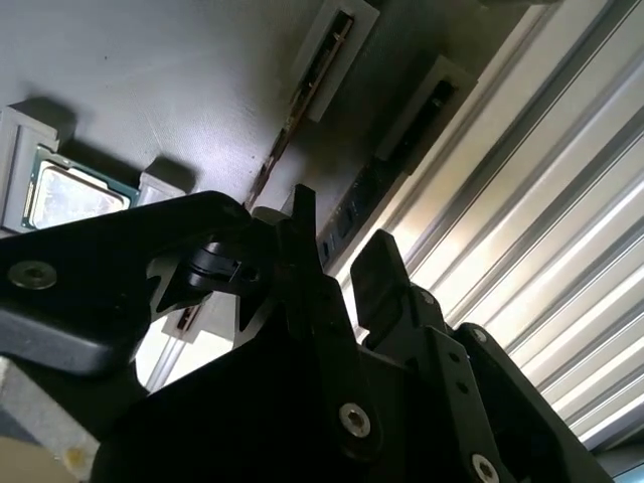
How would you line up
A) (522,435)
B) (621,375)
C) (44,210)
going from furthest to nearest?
(621,375), (44,210), (522,435)

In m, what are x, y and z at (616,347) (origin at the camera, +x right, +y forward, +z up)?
(0.162, 0.216, -0.059)

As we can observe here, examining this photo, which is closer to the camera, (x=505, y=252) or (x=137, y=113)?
(x=137, y=113)

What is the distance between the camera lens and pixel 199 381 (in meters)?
0.069

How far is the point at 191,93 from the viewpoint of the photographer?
0.139m

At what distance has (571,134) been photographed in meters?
0.157

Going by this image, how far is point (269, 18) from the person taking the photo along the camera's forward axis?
0.128m

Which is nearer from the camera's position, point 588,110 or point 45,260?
point 45,260

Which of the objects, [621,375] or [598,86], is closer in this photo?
[598,86]

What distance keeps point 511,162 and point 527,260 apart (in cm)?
5.2

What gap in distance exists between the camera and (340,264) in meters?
0.171

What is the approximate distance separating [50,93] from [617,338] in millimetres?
286

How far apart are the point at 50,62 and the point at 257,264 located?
105mm

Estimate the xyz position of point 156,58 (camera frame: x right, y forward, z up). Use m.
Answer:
(-0.056, 0.134, 0.062)

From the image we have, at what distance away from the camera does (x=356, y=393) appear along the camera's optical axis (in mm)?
68

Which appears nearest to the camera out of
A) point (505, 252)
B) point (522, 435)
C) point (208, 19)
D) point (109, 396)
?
point (109, 396)

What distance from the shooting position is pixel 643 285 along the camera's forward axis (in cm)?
19.5

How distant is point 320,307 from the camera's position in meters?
0.085

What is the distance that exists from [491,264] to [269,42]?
137 millimetres

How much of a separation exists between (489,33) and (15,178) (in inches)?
6.94

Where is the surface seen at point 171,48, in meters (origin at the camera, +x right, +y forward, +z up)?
(-0.050, 0.132, 0.064)

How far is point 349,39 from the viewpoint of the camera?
115 mm

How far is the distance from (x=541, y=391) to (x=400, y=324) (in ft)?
0.584
